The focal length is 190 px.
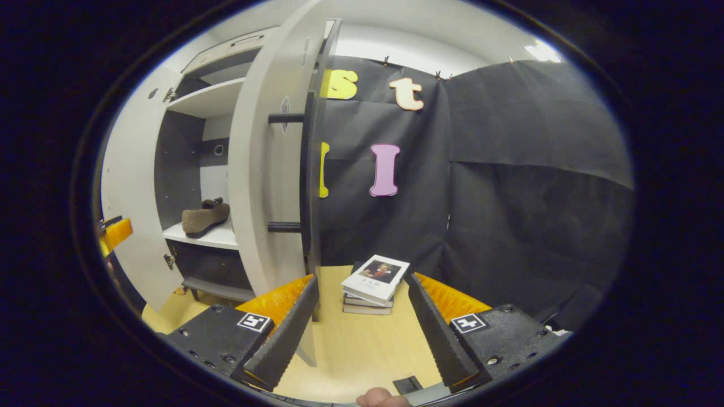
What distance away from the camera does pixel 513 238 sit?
53.6 cm

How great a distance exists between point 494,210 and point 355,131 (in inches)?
29.76

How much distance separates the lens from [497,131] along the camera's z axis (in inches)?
20.49

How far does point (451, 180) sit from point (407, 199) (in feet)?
0.863

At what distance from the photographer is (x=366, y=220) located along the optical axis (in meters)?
0.951

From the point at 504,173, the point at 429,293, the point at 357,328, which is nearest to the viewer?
the point at 429,293

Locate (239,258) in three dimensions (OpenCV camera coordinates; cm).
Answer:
(-48.6, 22.3, 56.6)

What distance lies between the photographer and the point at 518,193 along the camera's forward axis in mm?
501

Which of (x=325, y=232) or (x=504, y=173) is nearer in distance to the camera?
(x=504, y=173)

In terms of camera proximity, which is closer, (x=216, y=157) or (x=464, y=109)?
(x=216, y=157)

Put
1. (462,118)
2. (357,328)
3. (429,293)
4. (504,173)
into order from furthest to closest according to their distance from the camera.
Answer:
(462,118) > (504,173) > (357,328) > (429,293)

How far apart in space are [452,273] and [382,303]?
623 millimetres

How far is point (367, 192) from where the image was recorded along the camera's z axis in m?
0.902

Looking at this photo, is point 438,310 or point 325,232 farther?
point 325,232

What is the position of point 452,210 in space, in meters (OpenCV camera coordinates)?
(0.472, 0.016, 0.878)

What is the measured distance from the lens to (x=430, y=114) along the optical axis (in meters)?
0.772

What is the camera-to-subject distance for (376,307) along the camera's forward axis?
529mm

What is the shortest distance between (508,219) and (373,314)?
2.176ft

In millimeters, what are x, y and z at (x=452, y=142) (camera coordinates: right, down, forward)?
(447, -371, 777)

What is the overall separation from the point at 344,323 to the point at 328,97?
3.602 ft

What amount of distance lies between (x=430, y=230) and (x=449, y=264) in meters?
0.271

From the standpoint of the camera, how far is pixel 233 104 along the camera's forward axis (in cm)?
37.8

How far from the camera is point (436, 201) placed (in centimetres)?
90.3
